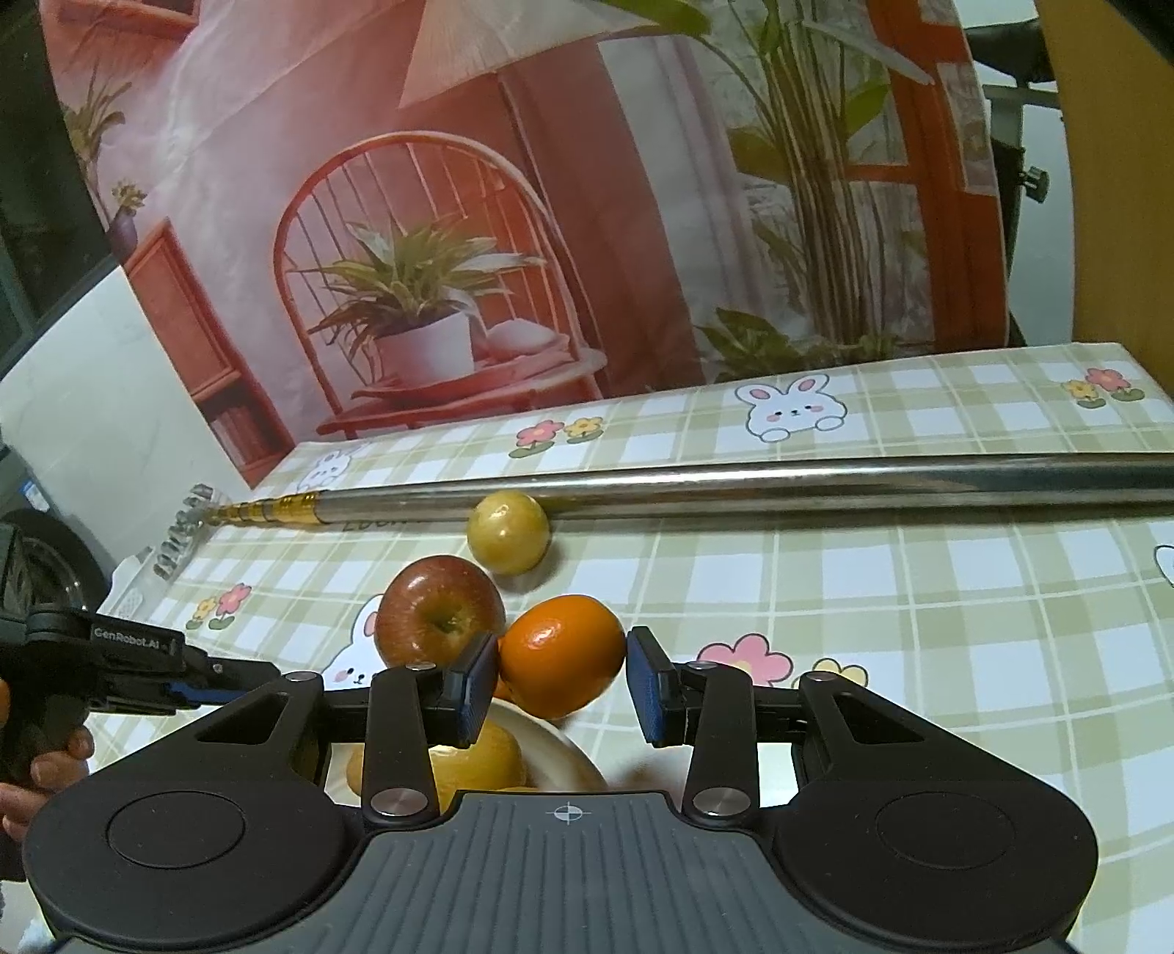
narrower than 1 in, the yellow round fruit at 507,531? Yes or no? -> no
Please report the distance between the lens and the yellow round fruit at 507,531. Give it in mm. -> 304 mm
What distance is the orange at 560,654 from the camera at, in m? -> 0.136 m
